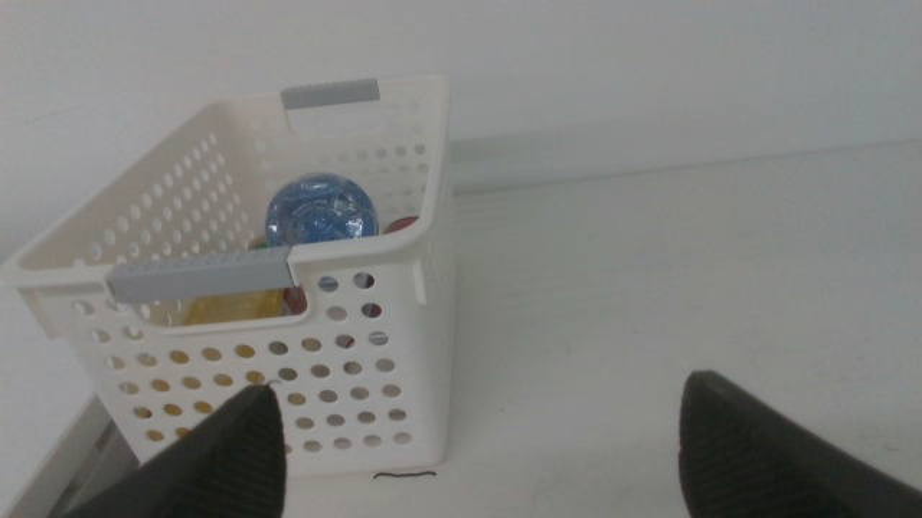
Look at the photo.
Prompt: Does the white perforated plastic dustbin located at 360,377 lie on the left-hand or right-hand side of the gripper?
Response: Left.

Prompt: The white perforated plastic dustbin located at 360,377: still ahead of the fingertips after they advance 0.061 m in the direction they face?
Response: Yes.

